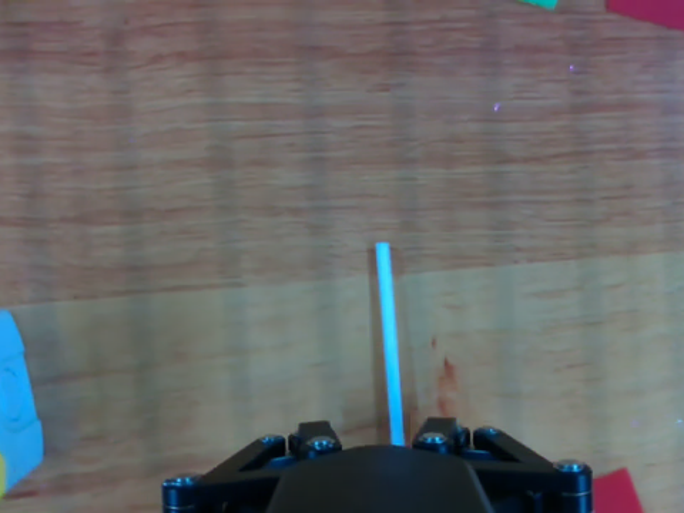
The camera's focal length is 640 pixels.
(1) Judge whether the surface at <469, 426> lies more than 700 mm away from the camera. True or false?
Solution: False.
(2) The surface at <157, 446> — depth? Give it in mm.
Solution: 288 mm.
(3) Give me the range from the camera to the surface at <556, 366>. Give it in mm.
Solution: 288 mm.
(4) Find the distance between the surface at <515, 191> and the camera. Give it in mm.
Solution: 285 mm.
